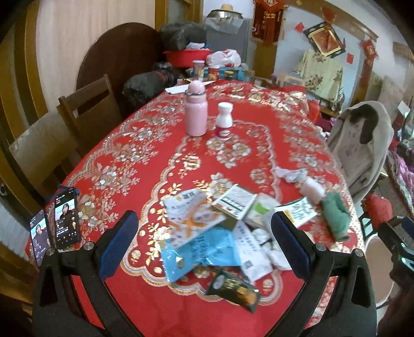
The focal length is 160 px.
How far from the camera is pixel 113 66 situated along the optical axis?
81.4cm

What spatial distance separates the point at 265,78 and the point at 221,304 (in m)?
2.931

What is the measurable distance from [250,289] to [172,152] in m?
0.363

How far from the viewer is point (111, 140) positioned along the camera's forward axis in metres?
0.468

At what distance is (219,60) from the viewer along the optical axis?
42.57 inches

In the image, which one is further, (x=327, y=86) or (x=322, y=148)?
(x=327, y=86)

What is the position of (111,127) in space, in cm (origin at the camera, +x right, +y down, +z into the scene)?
(-57.8, -26.3, 84.5)

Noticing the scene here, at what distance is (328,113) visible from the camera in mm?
2104

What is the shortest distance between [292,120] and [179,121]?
513 millimetres

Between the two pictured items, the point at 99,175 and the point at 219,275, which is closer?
the point at 219,275

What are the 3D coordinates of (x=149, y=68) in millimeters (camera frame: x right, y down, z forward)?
(-507, -915, 1179)

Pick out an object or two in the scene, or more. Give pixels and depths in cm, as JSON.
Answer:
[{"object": "white bottle", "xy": [224, 120], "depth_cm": 43.2}, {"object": "dark green packet", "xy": [234, 290], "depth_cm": 17.1}, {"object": "white snack wrapper", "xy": [192, 216], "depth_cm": 21.9}, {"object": "red patterned tablecloth", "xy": [145, 298], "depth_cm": 17.3}, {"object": "pink flask", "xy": [196, 108], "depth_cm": 41.9}, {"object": "blue wrapper", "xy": [199, 252], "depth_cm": 21.2}]

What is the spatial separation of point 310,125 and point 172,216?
718mm

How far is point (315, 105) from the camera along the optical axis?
1004mm

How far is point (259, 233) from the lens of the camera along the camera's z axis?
0.240 m

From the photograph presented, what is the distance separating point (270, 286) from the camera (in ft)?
0.626

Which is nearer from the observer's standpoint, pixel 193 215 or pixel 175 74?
pixel 193 215

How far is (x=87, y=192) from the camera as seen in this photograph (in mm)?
310
